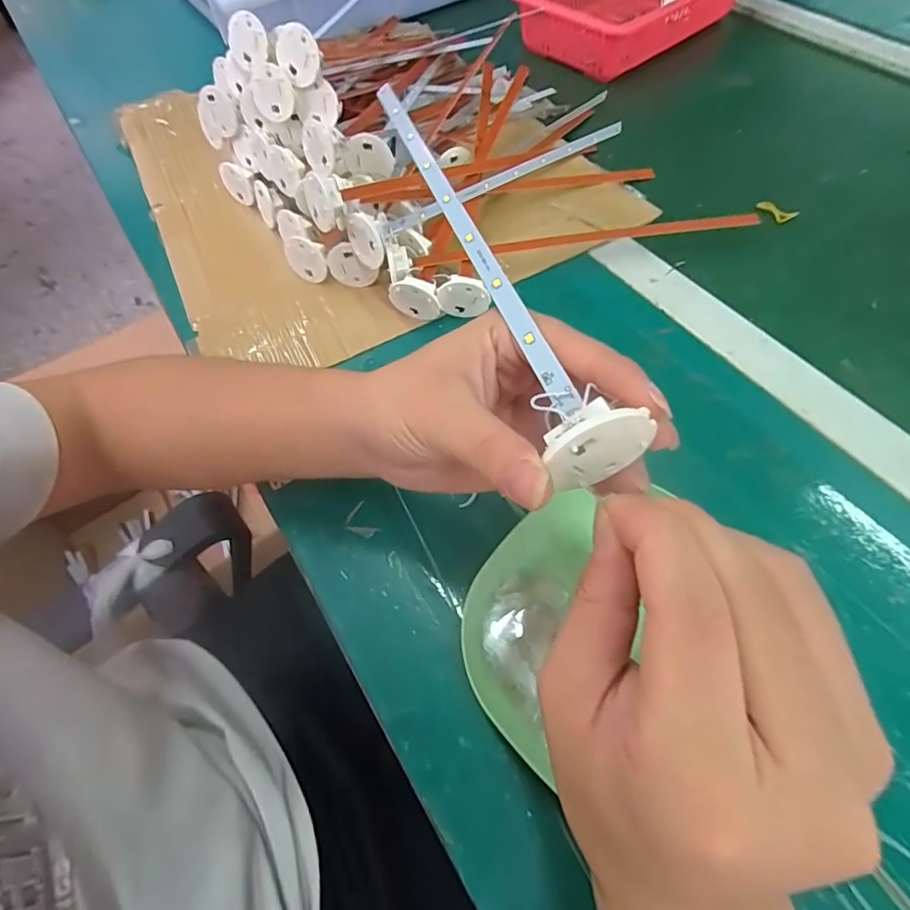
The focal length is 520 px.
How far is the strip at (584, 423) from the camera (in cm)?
23.8
